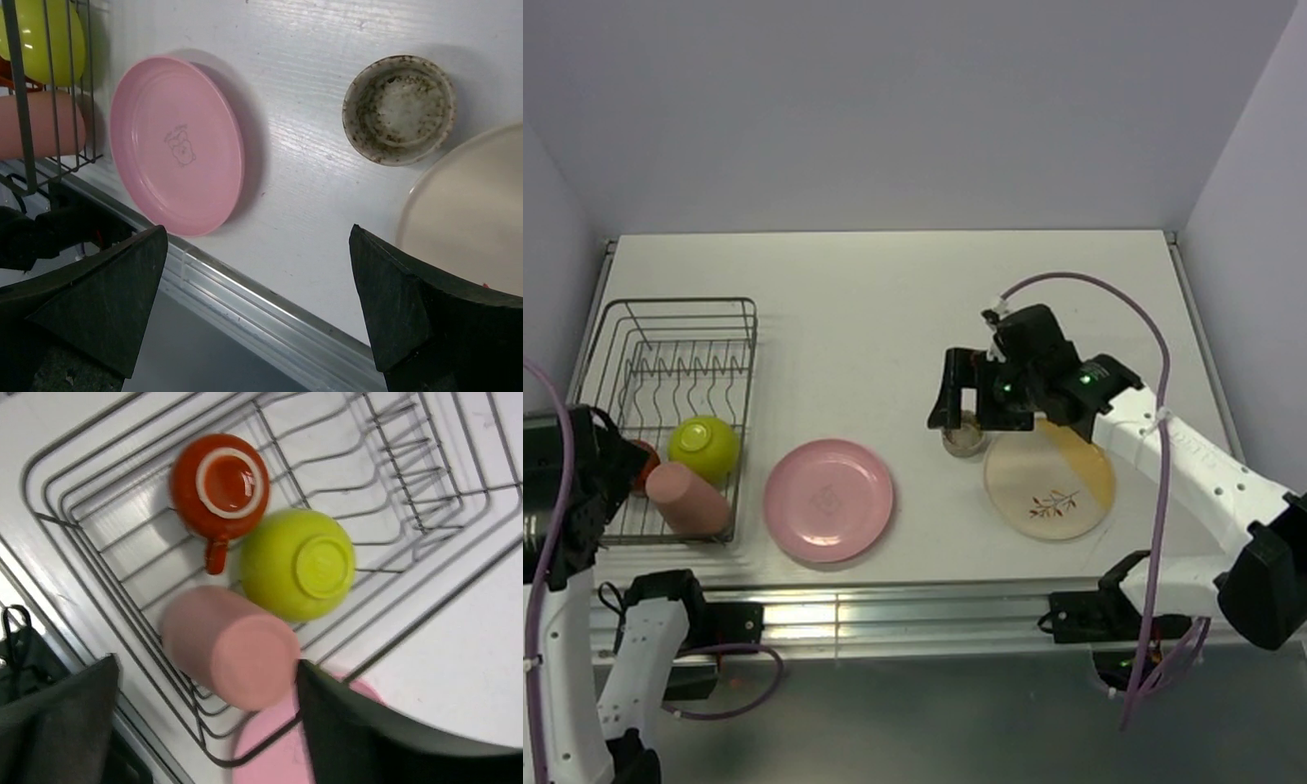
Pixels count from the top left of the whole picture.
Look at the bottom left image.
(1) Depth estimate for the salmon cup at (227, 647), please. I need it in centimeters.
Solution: 21.8 centimeters or so.
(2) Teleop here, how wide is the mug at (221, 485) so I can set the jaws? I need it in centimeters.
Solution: Approximately 7.4 centimeters.
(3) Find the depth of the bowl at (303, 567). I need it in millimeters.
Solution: 301 millimeters.
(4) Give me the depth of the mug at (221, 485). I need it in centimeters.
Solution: Its depth is about 26.9 centimeters.
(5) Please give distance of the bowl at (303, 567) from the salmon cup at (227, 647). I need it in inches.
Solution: Best guess: 4.7 inches.
